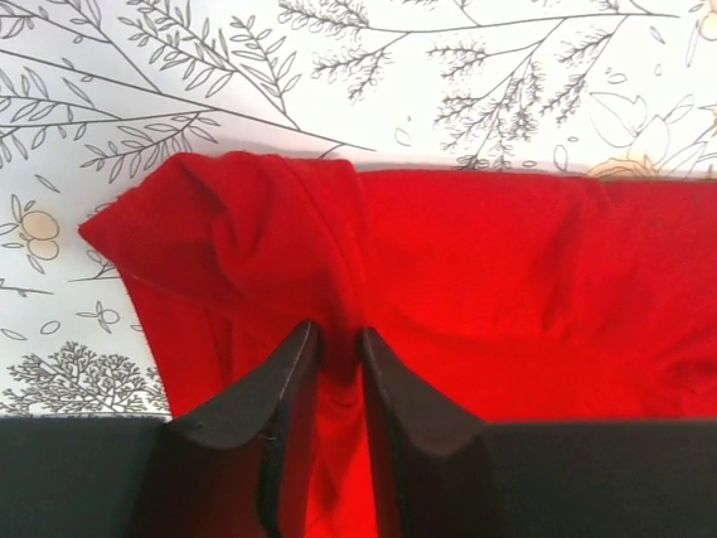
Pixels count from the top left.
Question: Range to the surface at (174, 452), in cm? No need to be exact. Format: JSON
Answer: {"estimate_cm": 3}

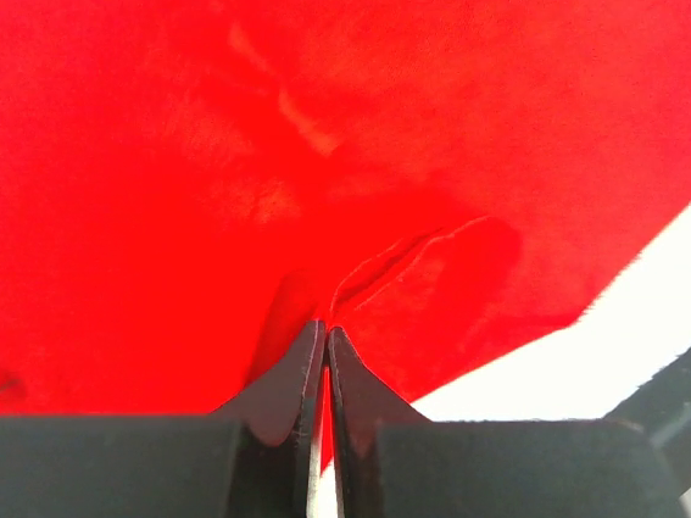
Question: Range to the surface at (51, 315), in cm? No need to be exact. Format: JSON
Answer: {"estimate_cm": 18}

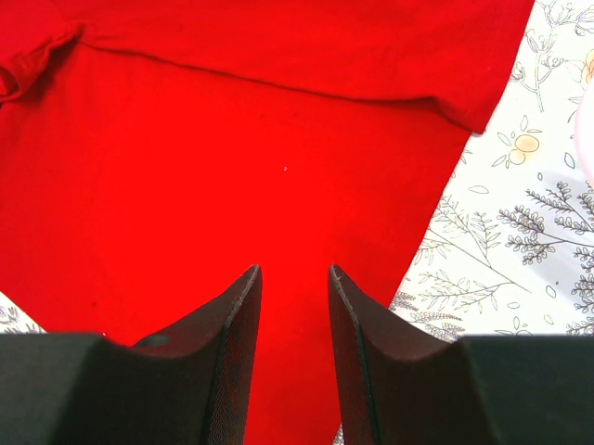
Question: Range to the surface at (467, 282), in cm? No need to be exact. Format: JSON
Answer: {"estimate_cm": 21}

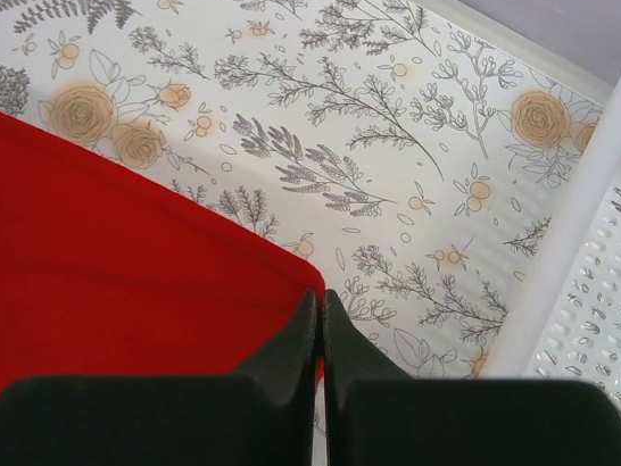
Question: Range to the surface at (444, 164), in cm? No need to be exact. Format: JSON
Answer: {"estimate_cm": 28}

